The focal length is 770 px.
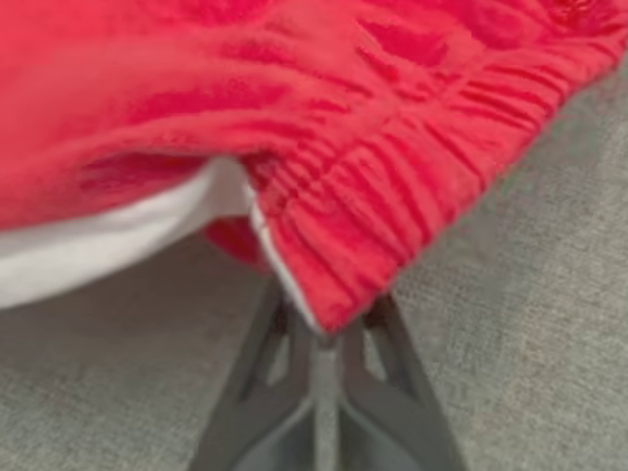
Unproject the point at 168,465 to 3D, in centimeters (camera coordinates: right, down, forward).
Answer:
(-2.6, 4.2, 14.2)

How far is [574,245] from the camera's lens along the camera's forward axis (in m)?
0.154

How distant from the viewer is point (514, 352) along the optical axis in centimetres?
14.5

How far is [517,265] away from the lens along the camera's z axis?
0.503 ft

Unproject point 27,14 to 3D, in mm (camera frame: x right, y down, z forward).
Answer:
(-71, -55, 189)

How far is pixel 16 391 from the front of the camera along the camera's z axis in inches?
5.97

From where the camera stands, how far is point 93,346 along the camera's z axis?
0.503 ft

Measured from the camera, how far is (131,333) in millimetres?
154

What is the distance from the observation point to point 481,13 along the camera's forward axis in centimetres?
16.5

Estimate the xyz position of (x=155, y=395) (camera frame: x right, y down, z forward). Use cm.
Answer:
(-3.0, 3.1, 14.8)

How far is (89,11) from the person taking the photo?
18.7 centimetres

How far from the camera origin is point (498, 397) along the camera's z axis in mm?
142
